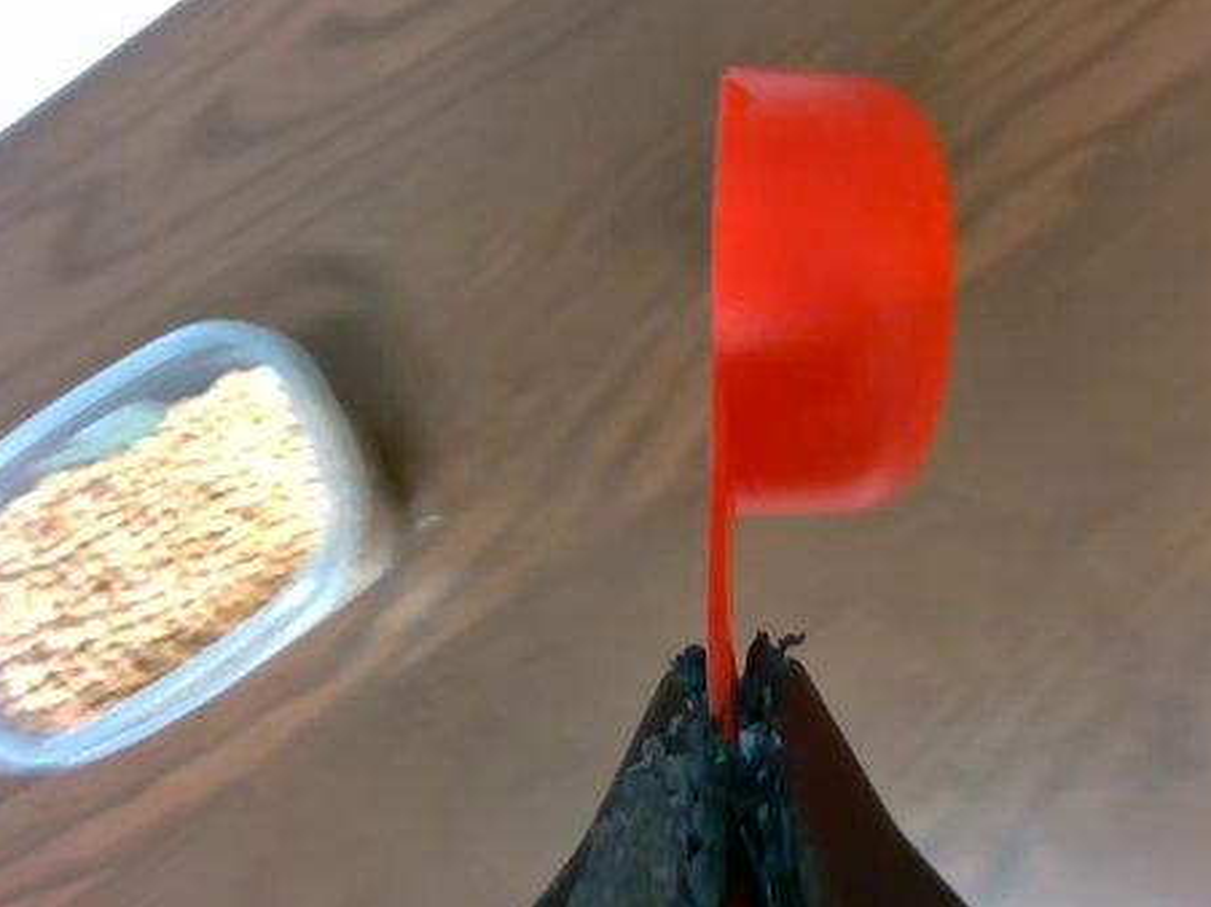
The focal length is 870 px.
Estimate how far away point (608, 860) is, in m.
0.063
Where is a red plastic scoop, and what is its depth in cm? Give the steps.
Pixel: (833, 248)
Opposite edges: (714, 402), (942, 404)
Apparent size = √((942 - 714)² + (404 - 402)²) = 228 px
True size ≈ 2.9 cm
Depth = focal length × true size / apparent size = 870 × 2.9 / 228 = 11.1 cm
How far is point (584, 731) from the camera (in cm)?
32.7
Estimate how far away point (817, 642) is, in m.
0.317
